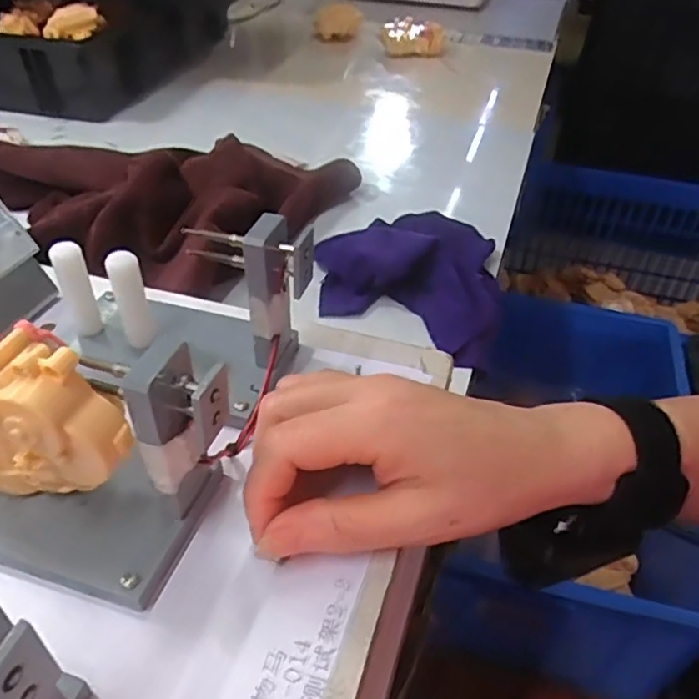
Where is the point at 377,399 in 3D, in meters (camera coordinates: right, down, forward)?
(0.011, 0.020, 0.244)

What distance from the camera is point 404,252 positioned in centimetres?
49.2

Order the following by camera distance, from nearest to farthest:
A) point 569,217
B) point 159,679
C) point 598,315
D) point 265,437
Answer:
point 159,679
point 265,437
point 598,315
point 569,217

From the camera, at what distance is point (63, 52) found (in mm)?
721

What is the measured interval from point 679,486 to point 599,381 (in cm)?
85.2

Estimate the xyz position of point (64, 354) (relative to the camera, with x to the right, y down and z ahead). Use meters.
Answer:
(-0.096, 0.002, 0.209)

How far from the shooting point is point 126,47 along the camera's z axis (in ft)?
2.566

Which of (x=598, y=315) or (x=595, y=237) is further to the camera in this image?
(x=595, y=237)

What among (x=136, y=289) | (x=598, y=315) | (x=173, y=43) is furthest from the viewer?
(x=598, y=315)

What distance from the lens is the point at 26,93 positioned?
754 mm

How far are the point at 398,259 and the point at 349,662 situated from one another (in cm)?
33.1

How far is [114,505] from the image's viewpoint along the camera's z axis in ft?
0.816

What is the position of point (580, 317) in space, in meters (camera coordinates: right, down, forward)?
(0.383, -0.052, 1.040)

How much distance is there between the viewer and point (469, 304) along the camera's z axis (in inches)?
17.90

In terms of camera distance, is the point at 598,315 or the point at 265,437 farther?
the point at 598,315

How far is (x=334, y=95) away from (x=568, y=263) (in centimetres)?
88.5

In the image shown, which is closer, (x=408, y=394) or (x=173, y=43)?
(x=408, y=394)

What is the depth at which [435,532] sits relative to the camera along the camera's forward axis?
0.239 metres

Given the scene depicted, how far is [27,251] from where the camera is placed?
0.346 m

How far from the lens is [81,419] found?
0.688ft

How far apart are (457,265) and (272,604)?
12.60 inches

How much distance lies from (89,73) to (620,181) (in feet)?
4.186

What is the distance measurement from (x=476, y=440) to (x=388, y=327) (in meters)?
0.254
